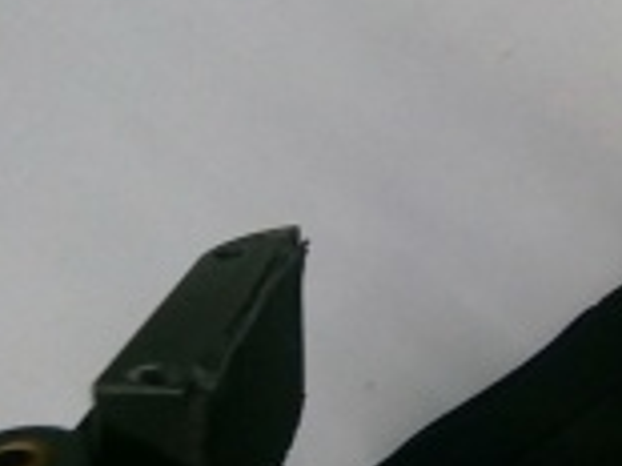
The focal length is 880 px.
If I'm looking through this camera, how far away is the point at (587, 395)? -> Approximately 11.0 centimetres
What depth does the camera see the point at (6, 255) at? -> Approximately 16.5 centimetres
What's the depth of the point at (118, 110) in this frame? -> Approximately 18.0 centimetres
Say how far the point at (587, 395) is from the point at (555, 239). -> Approximately 4.0 centimetres
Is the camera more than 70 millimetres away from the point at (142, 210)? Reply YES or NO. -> YES
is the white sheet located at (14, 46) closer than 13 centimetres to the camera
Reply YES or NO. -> NO
